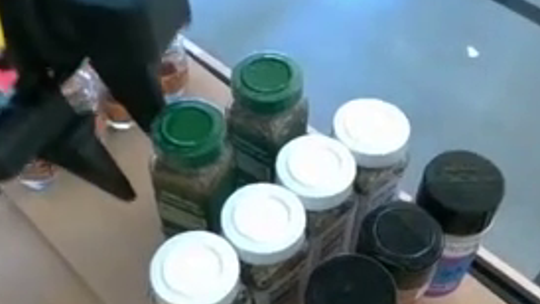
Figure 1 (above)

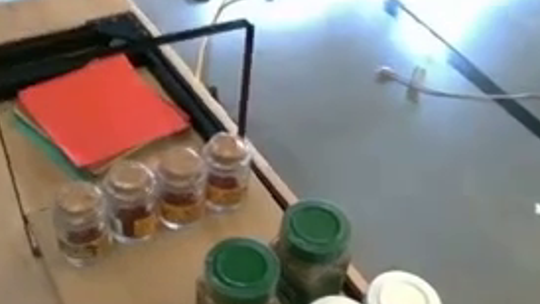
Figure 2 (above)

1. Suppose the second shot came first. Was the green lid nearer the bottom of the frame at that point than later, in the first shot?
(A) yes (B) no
A
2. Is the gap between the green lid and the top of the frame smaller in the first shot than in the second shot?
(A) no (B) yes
B
